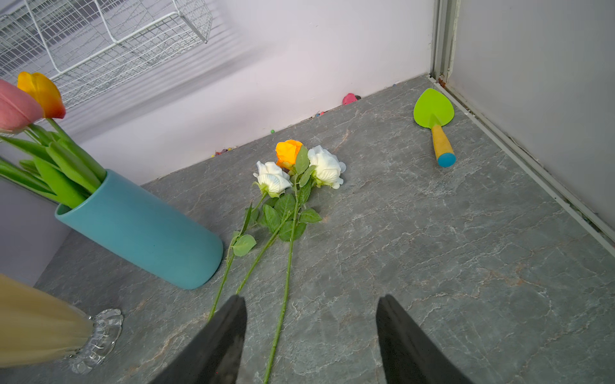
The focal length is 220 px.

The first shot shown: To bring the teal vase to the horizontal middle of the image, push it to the right.
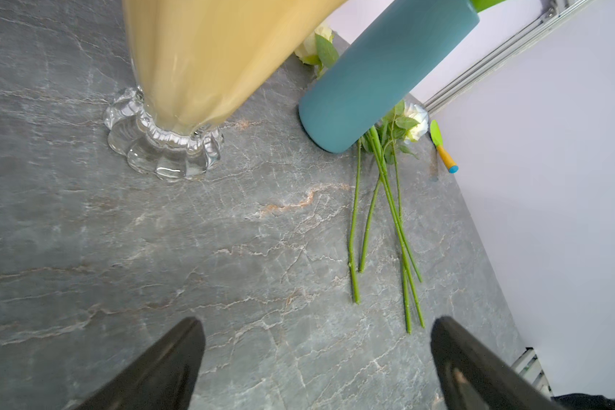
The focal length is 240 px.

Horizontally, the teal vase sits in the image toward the right.
